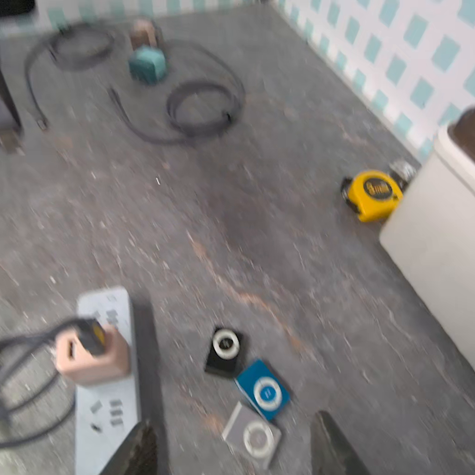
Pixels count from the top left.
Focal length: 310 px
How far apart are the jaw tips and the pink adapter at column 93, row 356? 14cm
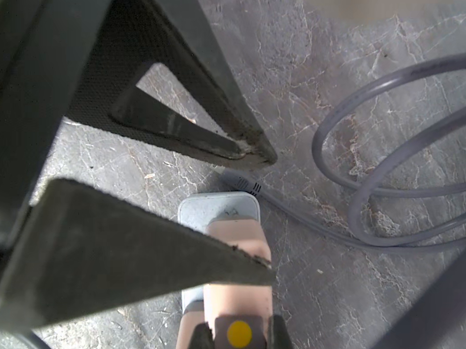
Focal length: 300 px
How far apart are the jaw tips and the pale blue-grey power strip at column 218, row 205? 7cm
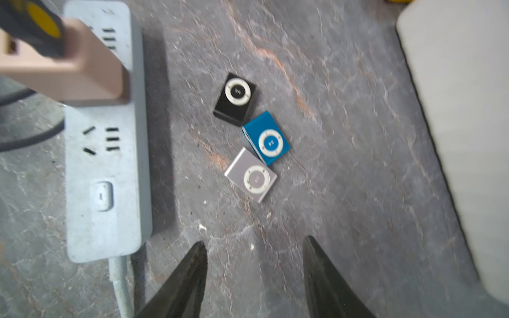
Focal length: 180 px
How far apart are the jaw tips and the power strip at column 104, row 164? 11cm
